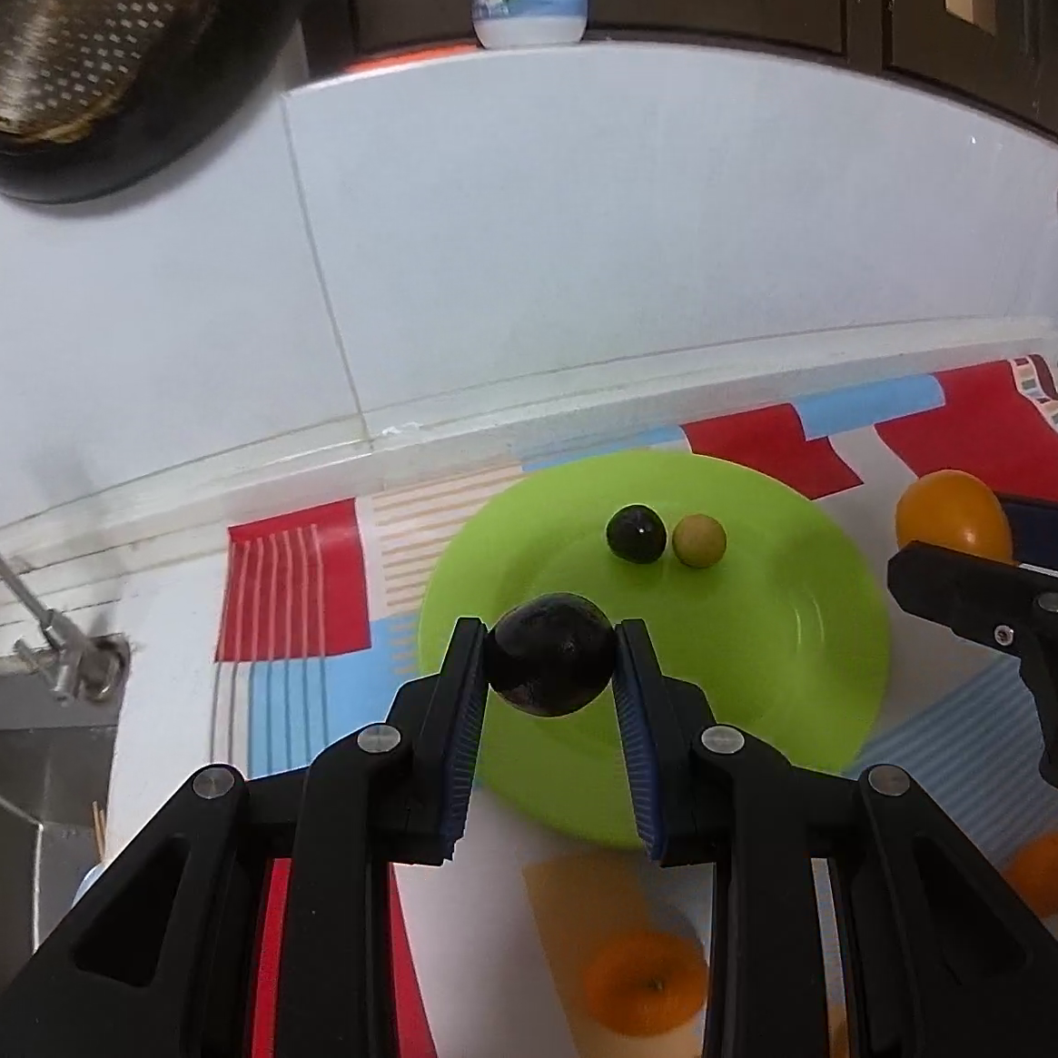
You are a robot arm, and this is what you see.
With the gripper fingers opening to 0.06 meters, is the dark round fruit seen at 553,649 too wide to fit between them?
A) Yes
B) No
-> B)
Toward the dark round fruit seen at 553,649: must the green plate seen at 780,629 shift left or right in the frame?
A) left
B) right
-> A)
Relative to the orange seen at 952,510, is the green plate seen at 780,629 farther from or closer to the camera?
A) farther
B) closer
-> A)
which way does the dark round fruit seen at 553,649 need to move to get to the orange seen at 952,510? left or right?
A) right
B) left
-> A)
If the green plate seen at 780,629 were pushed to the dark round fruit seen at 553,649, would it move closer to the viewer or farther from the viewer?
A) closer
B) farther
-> A)
